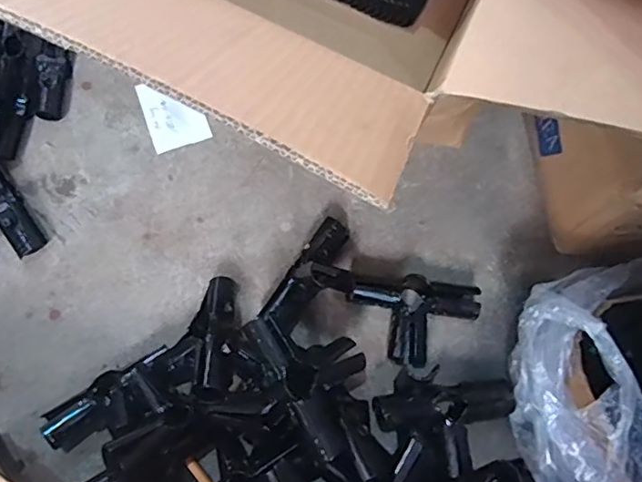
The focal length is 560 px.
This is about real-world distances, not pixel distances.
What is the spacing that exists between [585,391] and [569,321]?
60 mm

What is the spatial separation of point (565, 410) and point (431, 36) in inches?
13.92

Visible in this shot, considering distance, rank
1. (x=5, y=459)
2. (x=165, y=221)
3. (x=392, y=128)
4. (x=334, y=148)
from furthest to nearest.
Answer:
(x=165, y=221)
(x=5, y=459)
(x=392, y=128)
(x=334, y=148)

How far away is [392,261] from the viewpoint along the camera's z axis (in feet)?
1.96

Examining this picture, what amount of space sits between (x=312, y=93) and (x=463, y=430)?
1.211 feet

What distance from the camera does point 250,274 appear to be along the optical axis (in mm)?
591

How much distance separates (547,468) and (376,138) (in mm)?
344

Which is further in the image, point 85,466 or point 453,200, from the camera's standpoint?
point 453,200

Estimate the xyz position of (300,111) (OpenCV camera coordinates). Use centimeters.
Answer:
(-1.1, -7.1, 30.3)

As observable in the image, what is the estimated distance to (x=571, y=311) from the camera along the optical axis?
1.593ft

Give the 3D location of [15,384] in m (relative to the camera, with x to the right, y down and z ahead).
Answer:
(-0.307, 0.144, 0.540)

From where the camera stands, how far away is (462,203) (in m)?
0.63

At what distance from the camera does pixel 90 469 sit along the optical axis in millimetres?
513

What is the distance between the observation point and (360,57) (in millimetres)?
539

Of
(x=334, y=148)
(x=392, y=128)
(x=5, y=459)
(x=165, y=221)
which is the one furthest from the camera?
(x=165, y=221)

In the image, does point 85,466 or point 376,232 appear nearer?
point 85,466

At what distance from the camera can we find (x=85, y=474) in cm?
51.0

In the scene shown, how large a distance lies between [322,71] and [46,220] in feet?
1.31

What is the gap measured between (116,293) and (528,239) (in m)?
0.45

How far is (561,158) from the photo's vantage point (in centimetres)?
55.8

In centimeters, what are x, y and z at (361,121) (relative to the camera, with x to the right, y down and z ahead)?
(2.3, -6.8, 32.0)

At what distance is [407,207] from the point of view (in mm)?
621

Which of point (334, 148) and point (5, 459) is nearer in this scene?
point (334, 148)
